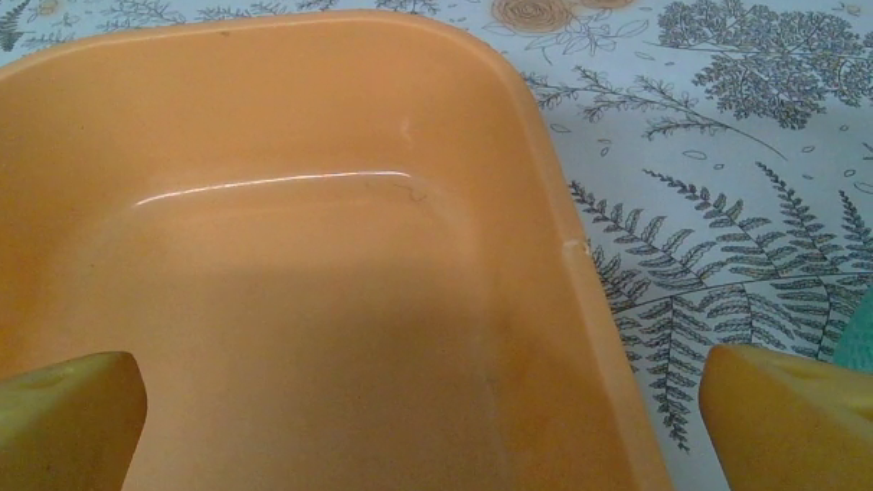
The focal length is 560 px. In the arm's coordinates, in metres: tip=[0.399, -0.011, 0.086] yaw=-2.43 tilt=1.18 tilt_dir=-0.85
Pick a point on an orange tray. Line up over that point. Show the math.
Orange tray: at (311, 213)
Spot straight below the gripper: (431, 478)
Offset right in the picture ≈ -0.038 m
Offset up in the picture ≈ 0.082 m
Picture right, in the arm's axes = (cos(yaw), sin(yaw)) = (cos(-2.43), sin(-2.43)) = (-0.757, -0.653)
Picture up, in the arm's axes = (-sin(yaw), cos(yaw)) = (0.653, -0.757)
Move = offset right × picture right + offset up × picture up = -0.038 × (-0.757, -0.653) + 0.082 × (0.653, -0.757) = (0.082, -0.037) m
Target = tip + move = (0.399, -0.011) + (0.082, -0.037) = (0.481, -0.048) m
Length of the move = √(0.082² + (-0.037)²) = 0.090 m
Lined up before moving (within 0.02 m)? 0.090 ≥ 0.02, so no
